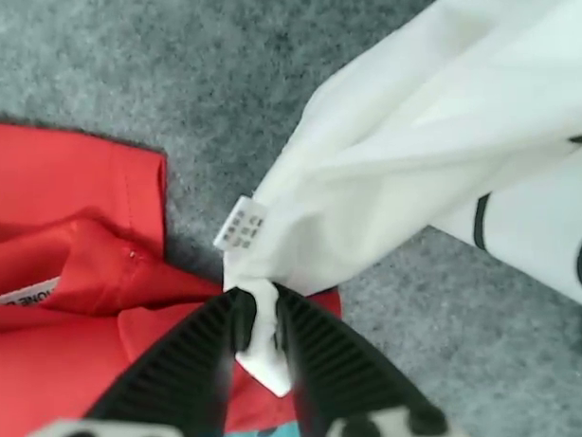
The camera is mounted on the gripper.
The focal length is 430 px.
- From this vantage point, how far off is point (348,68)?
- 12.4 cm.
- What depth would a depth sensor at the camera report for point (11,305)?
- 13.7 cm.
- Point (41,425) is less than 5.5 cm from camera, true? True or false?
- False.
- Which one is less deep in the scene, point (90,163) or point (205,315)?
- Point (205,315).
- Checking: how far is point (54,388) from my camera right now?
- 11.8 cm.
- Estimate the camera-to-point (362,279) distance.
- 14.6 cm.
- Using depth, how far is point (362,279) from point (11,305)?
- 11.5 cm.
